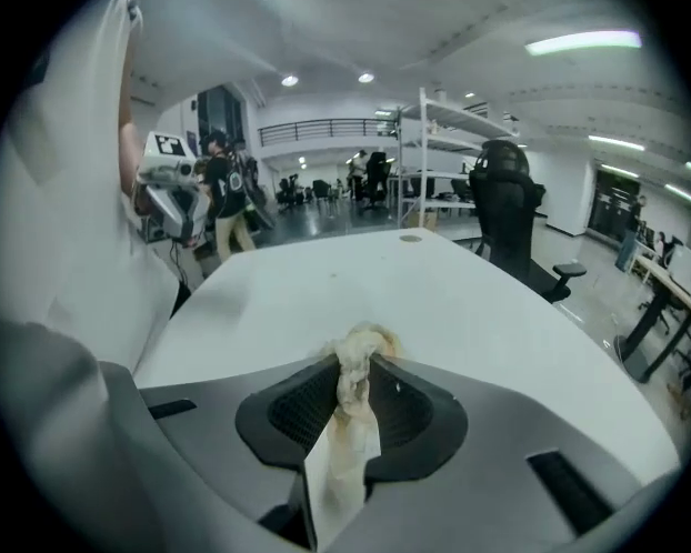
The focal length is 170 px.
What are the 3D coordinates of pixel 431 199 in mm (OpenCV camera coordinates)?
(1245, -1129, 2145)

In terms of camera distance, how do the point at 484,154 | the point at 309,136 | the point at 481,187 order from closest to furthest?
1. the point at 484,154
2. the point at 481,187
3. the point at 309,136

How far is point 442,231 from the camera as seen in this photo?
7.719ft

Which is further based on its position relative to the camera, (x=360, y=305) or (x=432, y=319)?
(x=360, y=305)

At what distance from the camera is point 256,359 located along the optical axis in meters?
0.16

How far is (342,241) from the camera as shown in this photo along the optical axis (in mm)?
444

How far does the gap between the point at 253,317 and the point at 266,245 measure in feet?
8.60

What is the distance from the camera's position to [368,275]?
0.28 meters

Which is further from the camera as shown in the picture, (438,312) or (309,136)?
(309,136)

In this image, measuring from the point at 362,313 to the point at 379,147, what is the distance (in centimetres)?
773.1

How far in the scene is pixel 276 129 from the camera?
488.3 cm

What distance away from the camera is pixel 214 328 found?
200mm

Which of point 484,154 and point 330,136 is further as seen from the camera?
point 330,136

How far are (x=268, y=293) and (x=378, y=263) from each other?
0.20 m

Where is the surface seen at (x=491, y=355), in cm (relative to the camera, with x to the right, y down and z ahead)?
(14.0, 7.8, 12.1)

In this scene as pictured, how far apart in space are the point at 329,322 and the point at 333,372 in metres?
0.10

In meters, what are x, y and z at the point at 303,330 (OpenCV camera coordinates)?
(-0.049, 0.063, 0.188)

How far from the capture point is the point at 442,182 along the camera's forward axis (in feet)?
9.02

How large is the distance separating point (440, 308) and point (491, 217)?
765 millimetres

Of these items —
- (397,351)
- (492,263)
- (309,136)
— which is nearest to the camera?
(397,351)

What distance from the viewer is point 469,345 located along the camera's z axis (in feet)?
0.45

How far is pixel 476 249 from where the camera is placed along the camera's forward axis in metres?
2.05

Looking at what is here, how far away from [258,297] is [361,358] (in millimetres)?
219
